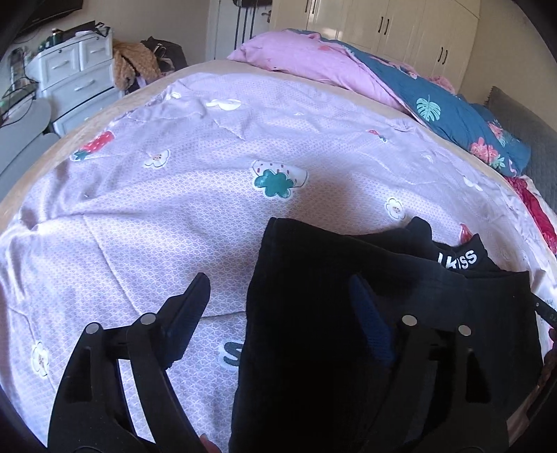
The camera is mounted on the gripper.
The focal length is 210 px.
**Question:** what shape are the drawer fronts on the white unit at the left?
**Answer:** The drawer fronts are rectangular.

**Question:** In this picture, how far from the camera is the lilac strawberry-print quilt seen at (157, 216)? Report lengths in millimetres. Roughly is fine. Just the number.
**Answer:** 160

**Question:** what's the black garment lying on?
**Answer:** It's lying on a bed covered with a pale lilac printed sheet or quilt.

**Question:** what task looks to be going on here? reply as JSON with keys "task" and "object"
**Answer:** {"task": "handling or folding clothing on a bed", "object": "black garment"}

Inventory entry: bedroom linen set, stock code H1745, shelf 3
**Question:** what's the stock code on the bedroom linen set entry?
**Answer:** The stock code is H1745.

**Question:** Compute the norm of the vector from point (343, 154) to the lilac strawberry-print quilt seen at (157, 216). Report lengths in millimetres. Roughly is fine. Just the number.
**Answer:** 248

